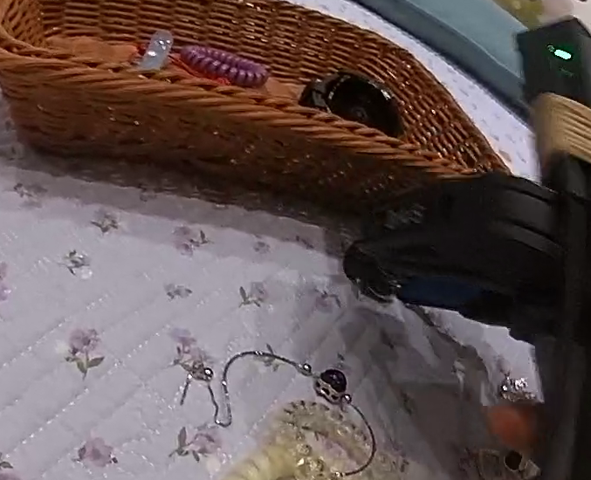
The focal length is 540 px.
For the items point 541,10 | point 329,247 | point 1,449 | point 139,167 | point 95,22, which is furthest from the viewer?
point 541,10

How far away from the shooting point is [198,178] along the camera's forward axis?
26.1cm

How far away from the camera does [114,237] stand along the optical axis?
7.87 inches

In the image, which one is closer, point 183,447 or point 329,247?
point 183,447

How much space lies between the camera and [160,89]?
0.637 ft

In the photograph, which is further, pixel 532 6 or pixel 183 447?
pixel 532 6

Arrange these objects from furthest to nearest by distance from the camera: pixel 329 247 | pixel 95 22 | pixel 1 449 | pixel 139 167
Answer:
1. pixel 95 22
2. pixel 329 247
3. pixel 139 167
4. pixel 1 449

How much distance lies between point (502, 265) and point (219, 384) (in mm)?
96

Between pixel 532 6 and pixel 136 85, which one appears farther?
pixel 532 6

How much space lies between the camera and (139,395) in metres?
0.151

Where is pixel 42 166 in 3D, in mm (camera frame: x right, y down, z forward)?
(-105, -36, 214)

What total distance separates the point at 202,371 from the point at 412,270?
8.0 cm

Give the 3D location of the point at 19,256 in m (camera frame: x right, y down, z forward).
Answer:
(-0.094, 0.002, 0.169)

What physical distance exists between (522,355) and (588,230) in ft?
0.564

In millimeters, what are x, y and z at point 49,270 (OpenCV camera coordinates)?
(-83, 8, 171)

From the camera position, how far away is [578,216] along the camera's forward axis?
130 millimetres

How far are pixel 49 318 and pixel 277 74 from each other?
27.5 cm

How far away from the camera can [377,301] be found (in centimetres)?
25.3

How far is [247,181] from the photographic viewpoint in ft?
0.896

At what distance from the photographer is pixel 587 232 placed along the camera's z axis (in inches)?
5.03

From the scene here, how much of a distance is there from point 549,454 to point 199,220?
16.7 centimetres

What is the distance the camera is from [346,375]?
0.204 metres
